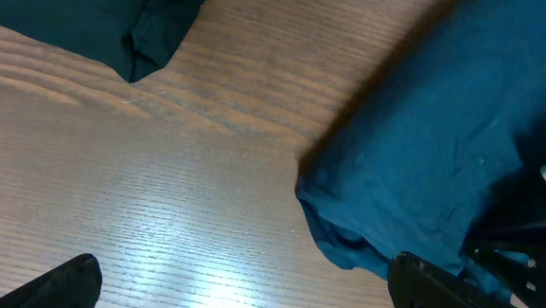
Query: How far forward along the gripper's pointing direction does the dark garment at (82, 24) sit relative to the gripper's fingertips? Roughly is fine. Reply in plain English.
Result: The fingertips would draw level with the dark garment at (82, 24) after a forward move of 17 cm.
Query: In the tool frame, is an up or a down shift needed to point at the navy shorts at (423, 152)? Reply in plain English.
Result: To aim directly at the navy shorts at (423, 152), the end effector must shift, in its own frame, down.
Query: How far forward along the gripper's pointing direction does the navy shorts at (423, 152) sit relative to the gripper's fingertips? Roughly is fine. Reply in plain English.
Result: The fingertips would draw level with the navy shorts at (423, 152) after a forward move of 19 cm.
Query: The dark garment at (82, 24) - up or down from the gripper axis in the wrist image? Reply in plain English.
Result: In this camera frame, the fingers aim at the dark garment at (82, 24) once they move up.
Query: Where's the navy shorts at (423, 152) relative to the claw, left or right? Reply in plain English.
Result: In this image, the navy shorts at (423, 152) sit on the gripper's right.
